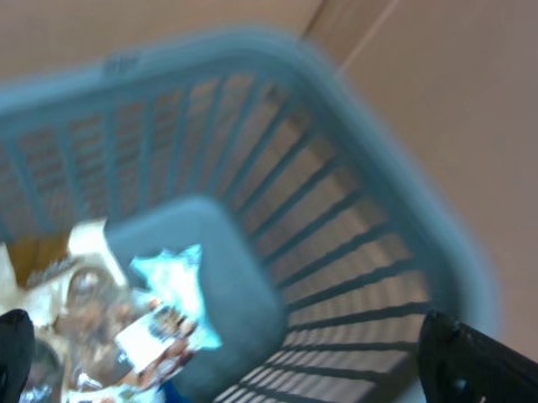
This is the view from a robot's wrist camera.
How far apart are the fingertips and the blue crinkled plastic biscuit packet (cm)? A rough figure will do. Number only.
36
